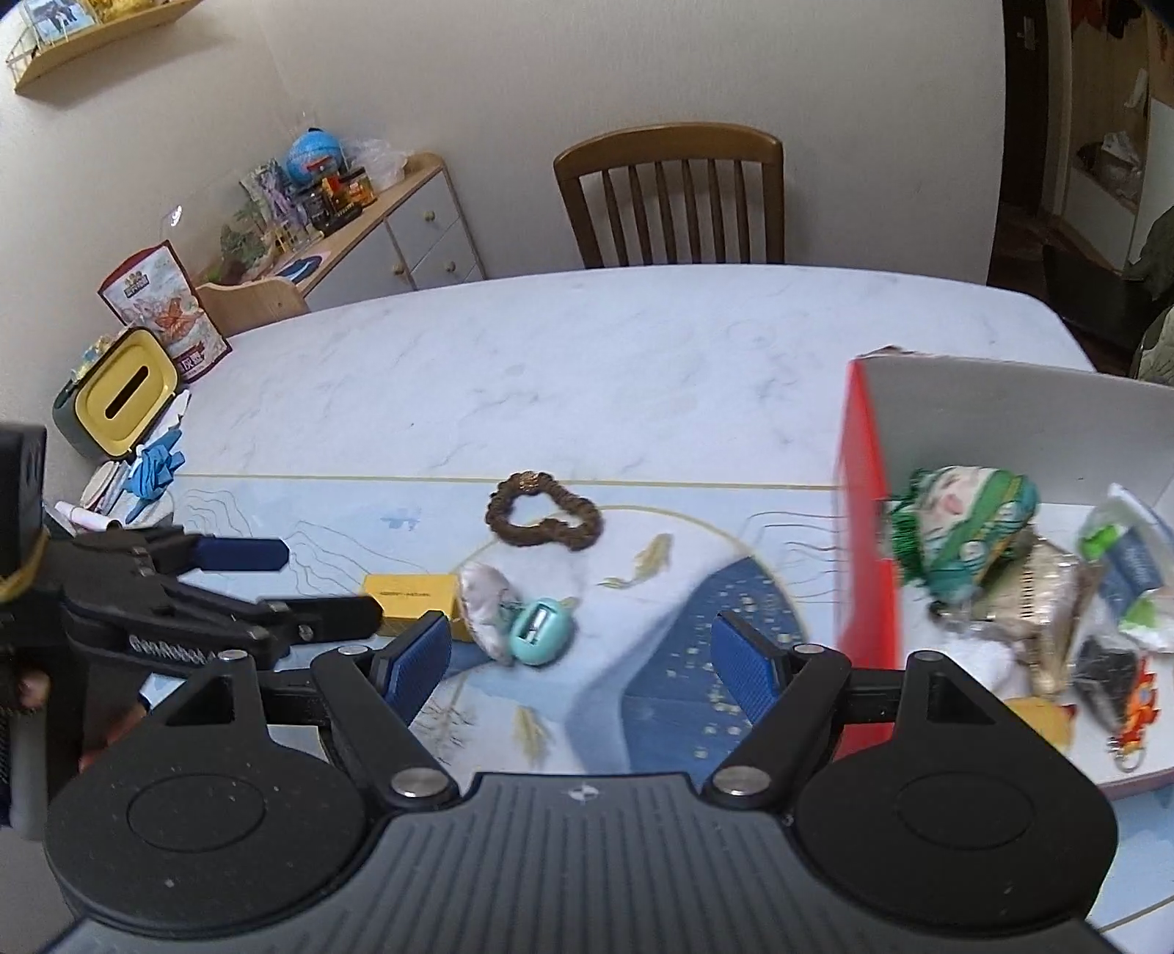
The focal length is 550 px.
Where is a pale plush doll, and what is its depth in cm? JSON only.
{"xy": [491, 604], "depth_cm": 29.0}
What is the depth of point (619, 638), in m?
0.30
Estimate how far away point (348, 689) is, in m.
0.08
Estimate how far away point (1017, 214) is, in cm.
189.3
